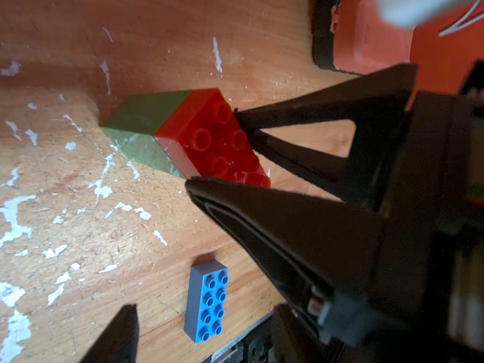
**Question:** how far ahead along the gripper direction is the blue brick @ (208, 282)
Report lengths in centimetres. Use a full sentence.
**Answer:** In the gripper's forward direction, the gap from the tips to the blue brick @ (208, 282) measures 10.6 centimetres.

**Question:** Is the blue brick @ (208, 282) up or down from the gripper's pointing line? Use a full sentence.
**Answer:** To aim directly at the blue brick @ (208, 282), the end effector must shift, in its own frame, down.

